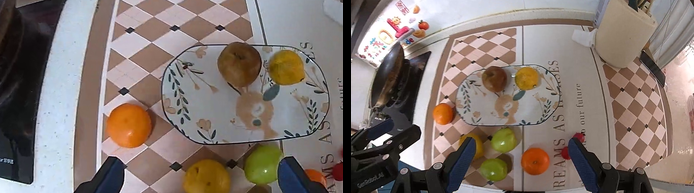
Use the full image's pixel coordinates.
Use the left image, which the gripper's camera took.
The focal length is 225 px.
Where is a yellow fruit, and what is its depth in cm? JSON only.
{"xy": [287, 67], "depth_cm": 32.1}
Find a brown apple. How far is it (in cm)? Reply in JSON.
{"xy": [239, 63], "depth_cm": 31.1}
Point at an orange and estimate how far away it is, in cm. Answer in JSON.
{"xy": [129, 125], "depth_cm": 29.2}
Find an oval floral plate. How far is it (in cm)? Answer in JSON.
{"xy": [217, 130], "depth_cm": 33.1}
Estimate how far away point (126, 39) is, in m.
0.39
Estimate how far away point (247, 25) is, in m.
0.41
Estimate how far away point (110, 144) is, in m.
0.33
